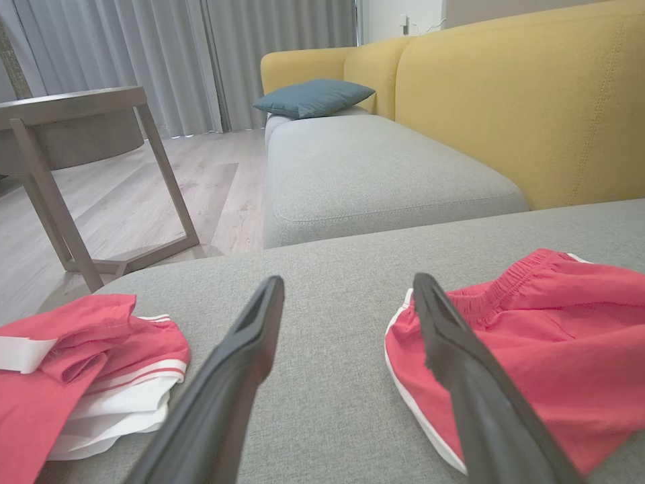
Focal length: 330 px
Prompt: Give the 3D distance separating the teal pillow at (314,96) and the surface at (23,167). No need to be exact.
Response: 1.22 m

Prompt: I'd like the distance from the camera to the surface at (381,264). No need to be exact.
Response: 0.39 m

Prompt: Estimate, in the real 3D scene, the distance from the surface at (592,144) to the wooden side table at (50,121). No need to be exact.
Response: 1.13 m

Prompt: How far off is the teal pillow at (314,96) from whoever took this picture? No need to be exact.
Response: 1.66 m

